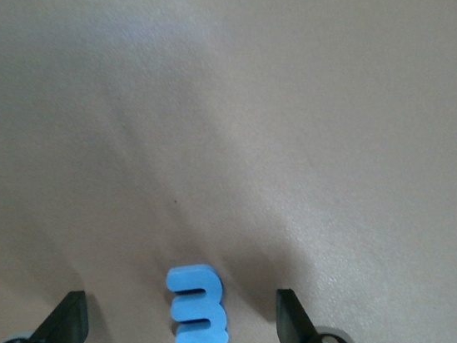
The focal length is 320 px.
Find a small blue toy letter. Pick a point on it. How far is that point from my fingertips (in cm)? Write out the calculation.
Where the fingertips would meet: pixel (182, 294), depth ≈ 16.4 cm
Small blue toy letter: pixel (196, 308), depth ≈ 14.3 cm
Ahead = object depth - fingertip depth = 14.3 - 16.4 = -2.1 cm
Right of the fingertips ≈ 0.8 cm
Down from the fingertips ≈ -0.1 cm
Straight-line distance = √(ahead² + right² + down²) = √((-2.1)² + 0.8² + (-0.1)²) = 2.2 cm
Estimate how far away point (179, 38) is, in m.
0.144
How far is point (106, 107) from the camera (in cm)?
14.6
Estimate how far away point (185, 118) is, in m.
0.146
